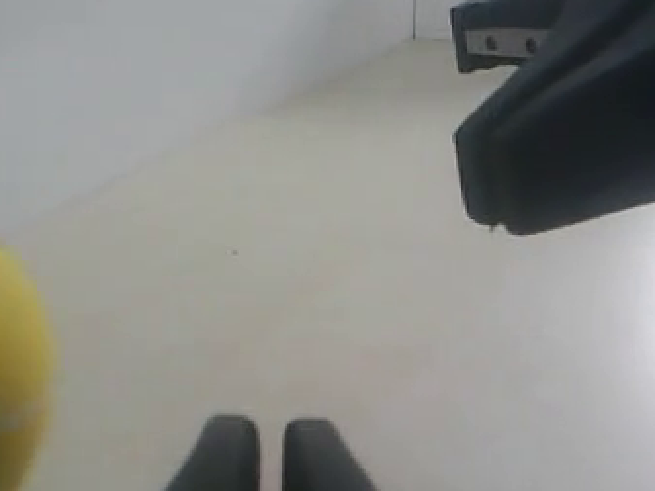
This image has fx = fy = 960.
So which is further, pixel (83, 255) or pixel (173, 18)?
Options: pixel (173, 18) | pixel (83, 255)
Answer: pixel (173, 18)
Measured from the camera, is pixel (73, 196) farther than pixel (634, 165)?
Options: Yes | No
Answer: Yes
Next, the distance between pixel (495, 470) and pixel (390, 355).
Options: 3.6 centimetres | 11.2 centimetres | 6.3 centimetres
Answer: 11.2 centimetres
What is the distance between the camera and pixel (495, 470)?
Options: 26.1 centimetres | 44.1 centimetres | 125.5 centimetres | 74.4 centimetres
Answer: 44.1 centimetres
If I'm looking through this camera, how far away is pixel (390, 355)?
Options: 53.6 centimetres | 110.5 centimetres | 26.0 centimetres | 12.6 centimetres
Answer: 53.6 centimetres
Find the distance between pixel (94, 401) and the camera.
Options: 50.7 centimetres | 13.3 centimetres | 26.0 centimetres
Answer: 50.7 centimetres
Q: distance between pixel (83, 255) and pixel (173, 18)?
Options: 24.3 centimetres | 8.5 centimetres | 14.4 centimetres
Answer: 24.3 centimetres
